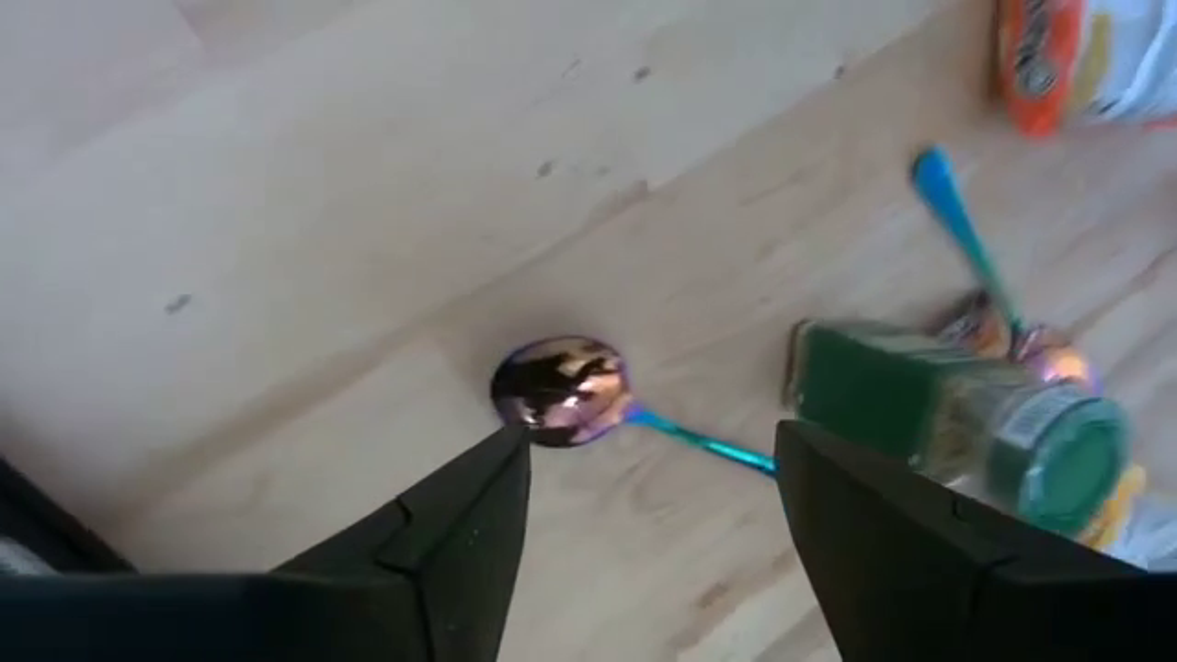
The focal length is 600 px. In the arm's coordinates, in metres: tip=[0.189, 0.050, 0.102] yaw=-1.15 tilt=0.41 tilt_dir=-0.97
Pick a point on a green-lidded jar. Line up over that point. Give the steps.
Green-lidded jar: pixel (973, 414)
Where the gripper would land: (502, 315)
Gap right in the image: about 0.121 m
Gap up in the image: about -0.025 m
Image right, in the arm's axes = (cos(yaw), sin(yaw)) = (cos(-1.15), sin(-1.15)) = (0.408, -0.913)
Image up, in the arm's axes = (-sin(yaw), cos(yaw)) = (0.913, 0.408)
Move = gap right * image right + gap up * image up = 0.121 * (0.408, -0.913) + (-0.025) * (0.913, 0.408) = (0.027, -0.121) m
Target = tip + move = (0.189, 0.050) + (0.027, -0.121) = (0.216, -0.071) m
Length of the move = sqrt(0.027^2 + (-0.121)^2) = 0.124 m
Lined up already (within 0.02 m)? 0.124 >= 0.02, so no
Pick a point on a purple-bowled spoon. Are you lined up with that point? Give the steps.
Purple-bowled spoon: pixel (559, 390)
Where the gripper would land: (502, 315)
Gap right in the image: about 0.014 m
Gap up in the image: about -0.024 m
Image right, in the arm's axes = (cos(yaw), sin(yaw)) = (cos(-1.15), sin(-1.15)) = (0.408, -0.913)
Image up, in the arm's axes = (-sin(yaw), cos(yaw)) = (0.913, 0.408)
Move = gap right * image right + gap up * image up = 0.014 * (0.408, -0.913) + (-0.024) * (0.913, 0.408) = (-0.016, -0.023) m
Target = tip + move = (0.189, 0.050) + (-0.016, -0.023) = (0.173, 0.027) m
Length of the move = sqrt((-0.016)^2 + (-0.023)^2) = 0.028 m
Lined up (within 0.02 m)? 0.028 >= 0.02, so no
